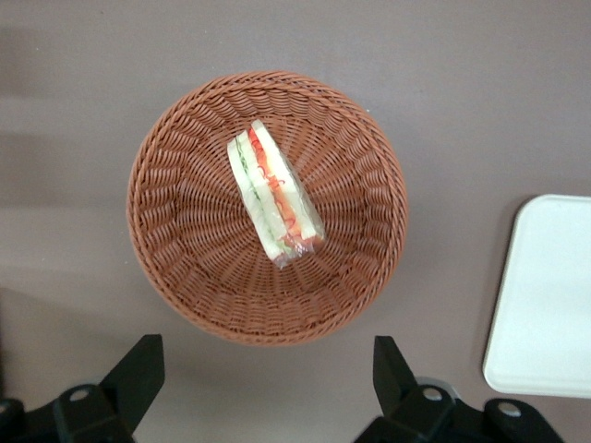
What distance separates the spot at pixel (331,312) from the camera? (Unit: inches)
16.0 in
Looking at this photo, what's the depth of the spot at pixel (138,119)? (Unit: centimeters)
40.3 cm
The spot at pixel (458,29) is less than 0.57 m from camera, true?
yes
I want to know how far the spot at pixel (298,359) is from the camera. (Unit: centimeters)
47.4 cm
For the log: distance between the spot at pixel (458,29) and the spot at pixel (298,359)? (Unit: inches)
17.1 in
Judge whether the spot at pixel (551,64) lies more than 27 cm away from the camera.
yes
